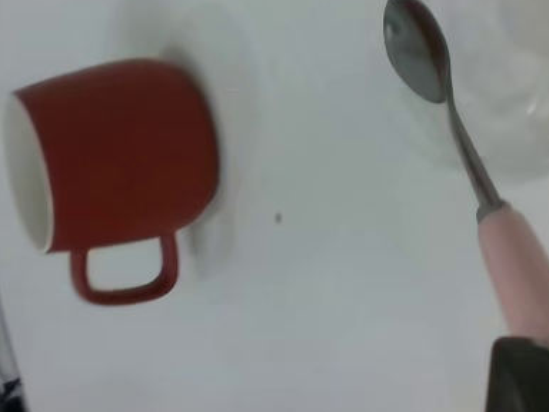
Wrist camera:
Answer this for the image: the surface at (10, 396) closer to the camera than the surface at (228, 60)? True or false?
False
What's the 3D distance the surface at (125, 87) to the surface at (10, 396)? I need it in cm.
About 111.7 centimeters.
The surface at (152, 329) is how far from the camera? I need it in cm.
Roughly 56.9 centimeters.
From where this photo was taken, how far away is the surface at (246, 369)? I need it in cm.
Depth: 45.6 centimeters.
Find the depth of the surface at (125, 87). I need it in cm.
The depth is 40.9 centimeters.
